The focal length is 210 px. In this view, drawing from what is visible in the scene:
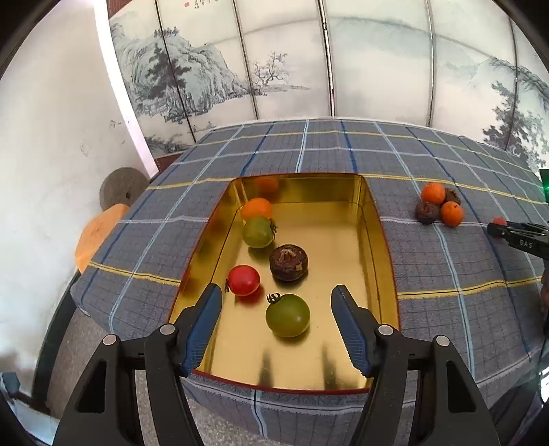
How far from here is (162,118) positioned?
1205 millimetres

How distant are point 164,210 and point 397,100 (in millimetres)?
1007

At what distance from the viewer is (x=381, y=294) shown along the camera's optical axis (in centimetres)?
17.0

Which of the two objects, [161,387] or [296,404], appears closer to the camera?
[161,387]

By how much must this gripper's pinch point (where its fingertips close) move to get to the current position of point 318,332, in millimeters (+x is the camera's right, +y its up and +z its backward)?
(39, -54, -39)

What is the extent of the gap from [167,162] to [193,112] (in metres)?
0.535

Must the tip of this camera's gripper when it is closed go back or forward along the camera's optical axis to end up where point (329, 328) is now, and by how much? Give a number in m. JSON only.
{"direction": "forward", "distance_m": 0.040}

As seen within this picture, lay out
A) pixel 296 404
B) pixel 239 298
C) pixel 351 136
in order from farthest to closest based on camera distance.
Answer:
pixel 351 136
pixel 239 298
pixel 296 404

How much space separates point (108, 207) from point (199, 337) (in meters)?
1.547

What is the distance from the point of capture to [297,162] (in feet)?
1.256

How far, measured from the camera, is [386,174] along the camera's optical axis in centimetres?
32.1

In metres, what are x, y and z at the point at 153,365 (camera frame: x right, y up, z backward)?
(-0.041, -0.045, -0.052)

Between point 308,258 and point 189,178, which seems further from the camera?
point 189,178

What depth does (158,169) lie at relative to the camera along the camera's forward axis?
1572 mm

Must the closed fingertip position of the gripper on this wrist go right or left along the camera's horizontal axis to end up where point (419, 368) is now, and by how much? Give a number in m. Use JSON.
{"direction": "right", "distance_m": 0.060}

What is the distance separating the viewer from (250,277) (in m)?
0.192

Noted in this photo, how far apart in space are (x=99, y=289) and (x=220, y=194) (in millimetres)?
259

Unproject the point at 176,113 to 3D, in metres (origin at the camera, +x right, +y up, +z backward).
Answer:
(-0.681, 0.815, -1.166)

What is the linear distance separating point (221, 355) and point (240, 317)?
0.043 meters

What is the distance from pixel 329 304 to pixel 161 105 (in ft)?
5.188

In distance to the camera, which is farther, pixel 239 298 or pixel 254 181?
pixel 254 181

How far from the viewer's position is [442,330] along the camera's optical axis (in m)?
0.137

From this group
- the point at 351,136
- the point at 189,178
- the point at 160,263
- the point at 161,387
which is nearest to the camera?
the point at 161,387

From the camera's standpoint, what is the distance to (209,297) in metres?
0.097

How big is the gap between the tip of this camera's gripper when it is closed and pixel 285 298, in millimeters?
39

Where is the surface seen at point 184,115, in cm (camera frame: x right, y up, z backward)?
(-61.6, 79.2, -117.4)

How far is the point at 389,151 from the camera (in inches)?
14.96
